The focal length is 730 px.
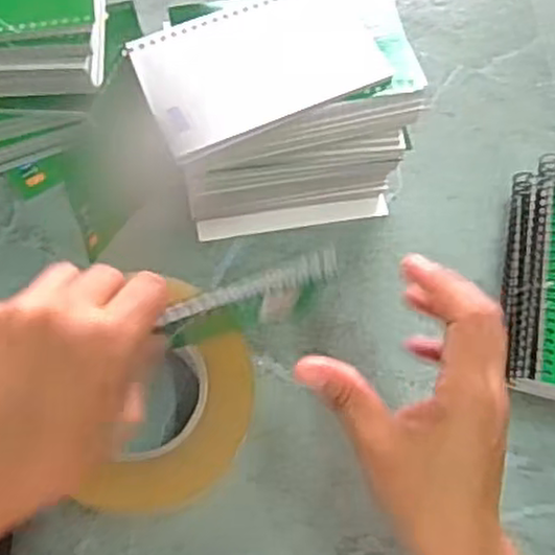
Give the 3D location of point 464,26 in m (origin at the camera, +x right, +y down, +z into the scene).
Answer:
(0.144, -0.195, 0.581)

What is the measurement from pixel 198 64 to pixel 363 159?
0.415 ft

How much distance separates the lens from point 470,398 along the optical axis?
0.318 metres

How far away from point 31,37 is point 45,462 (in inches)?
10.41

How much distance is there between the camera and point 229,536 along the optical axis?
0.425 metres

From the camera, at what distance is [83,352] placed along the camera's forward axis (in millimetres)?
278

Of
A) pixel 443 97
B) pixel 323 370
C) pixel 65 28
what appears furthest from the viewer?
pixel 443 97

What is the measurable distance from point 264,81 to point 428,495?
228 mm

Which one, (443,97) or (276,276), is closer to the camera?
(276,276)

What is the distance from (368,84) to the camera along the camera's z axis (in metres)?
0.404

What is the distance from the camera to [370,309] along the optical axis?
1.560ft

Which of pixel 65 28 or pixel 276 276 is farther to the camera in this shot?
pixel 65 28

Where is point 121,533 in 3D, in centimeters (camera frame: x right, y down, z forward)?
(-9.1, 14.9, 42.2)

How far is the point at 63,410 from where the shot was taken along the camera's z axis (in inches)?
10.74

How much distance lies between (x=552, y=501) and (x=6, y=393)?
1.071 ft

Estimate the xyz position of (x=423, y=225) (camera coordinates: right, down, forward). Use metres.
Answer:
(0.099, -0.036, 0.509)

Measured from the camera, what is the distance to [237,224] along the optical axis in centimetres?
49.6

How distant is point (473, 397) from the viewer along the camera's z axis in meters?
0.319

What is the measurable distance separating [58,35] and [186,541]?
12.04 inches

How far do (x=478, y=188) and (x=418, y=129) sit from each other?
63 millimetres

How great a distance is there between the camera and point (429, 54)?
0.569m

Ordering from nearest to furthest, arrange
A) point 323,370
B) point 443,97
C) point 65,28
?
point 323,370
point 65,28
point 443,97
